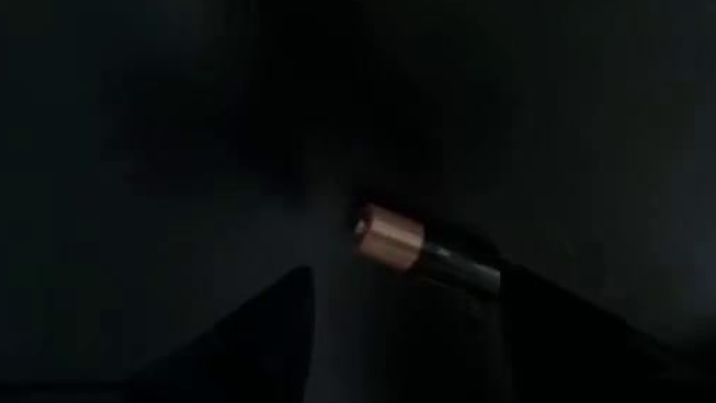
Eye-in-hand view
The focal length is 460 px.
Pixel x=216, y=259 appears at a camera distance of 13.1 cm.
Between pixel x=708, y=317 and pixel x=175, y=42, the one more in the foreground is pixel x=175, y=42.
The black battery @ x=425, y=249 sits 13.1 cm from the camera.
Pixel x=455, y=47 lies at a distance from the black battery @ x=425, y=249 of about 5.4 cm.
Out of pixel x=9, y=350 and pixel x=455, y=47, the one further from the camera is pixel x=9, y=350.
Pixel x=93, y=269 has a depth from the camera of 12.8 cm.
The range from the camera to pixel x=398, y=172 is 12.6 cm.
